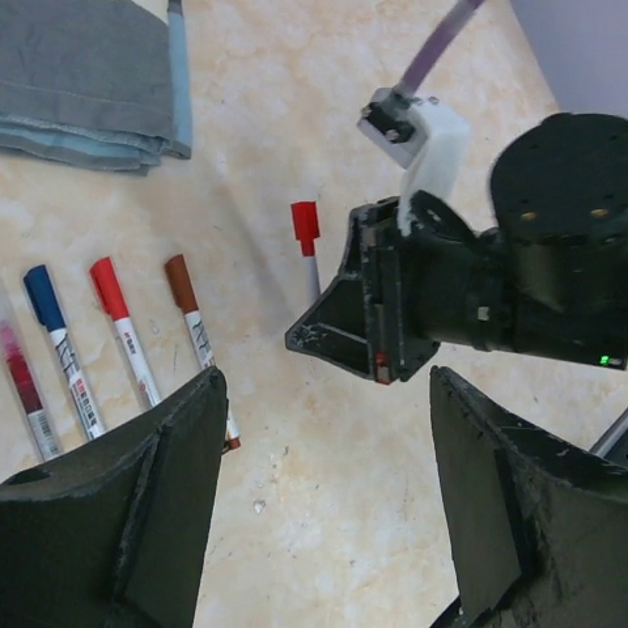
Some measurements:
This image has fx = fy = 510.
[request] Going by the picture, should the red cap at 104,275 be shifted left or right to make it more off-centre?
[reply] left
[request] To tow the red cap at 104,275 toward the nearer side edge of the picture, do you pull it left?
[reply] yes
